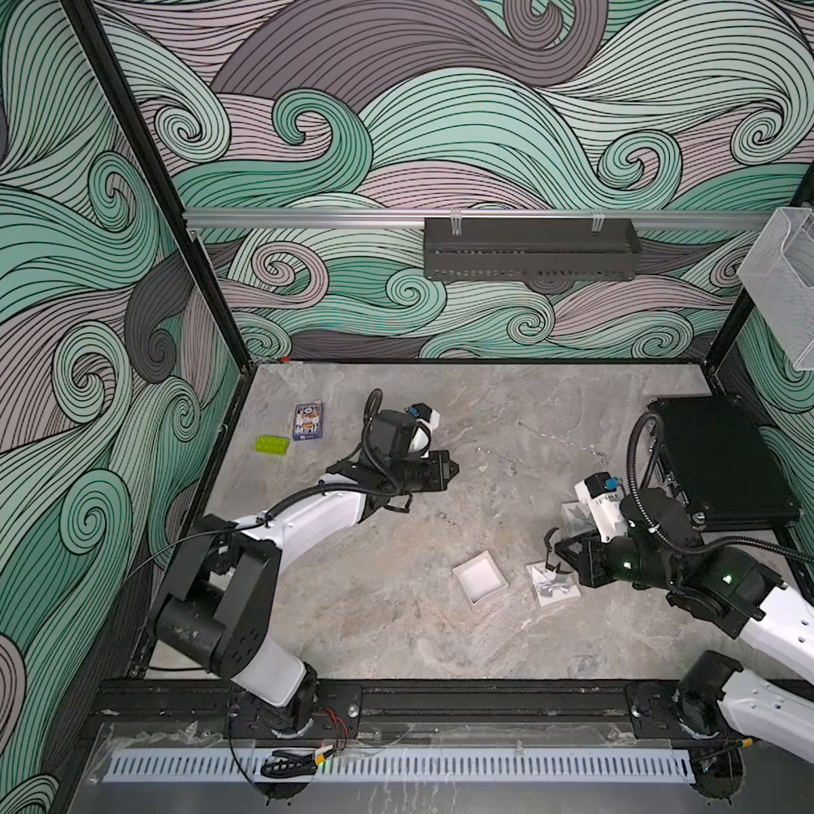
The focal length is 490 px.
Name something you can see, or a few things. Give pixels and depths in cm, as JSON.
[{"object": "right black corner post", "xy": [726, 332], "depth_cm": 118.8}, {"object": "blue playing card box", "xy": [308, 416], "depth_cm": 110.5}, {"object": "white slotted cable duct", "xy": [227, 765], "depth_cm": 71.0}, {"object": "green toy building brick", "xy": [264, 445], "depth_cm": 105.4}]
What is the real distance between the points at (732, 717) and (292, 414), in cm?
95.6
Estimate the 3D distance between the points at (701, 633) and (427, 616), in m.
0.462
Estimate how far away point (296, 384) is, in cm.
119.4
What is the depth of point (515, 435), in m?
1.094
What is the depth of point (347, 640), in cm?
82.8
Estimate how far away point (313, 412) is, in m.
1.111
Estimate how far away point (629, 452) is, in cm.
57.3
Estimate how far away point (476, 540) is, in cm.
93.2
